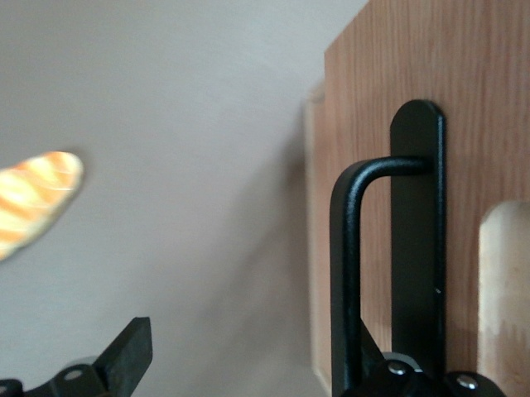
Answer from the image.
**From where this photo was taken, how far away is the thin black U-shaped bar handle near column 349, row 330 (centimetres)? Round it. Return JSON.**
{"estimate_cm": 11}

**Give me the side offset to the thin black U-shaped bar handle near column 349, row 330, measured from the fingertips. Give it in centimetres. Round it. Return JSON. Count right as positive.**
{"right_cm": 4}

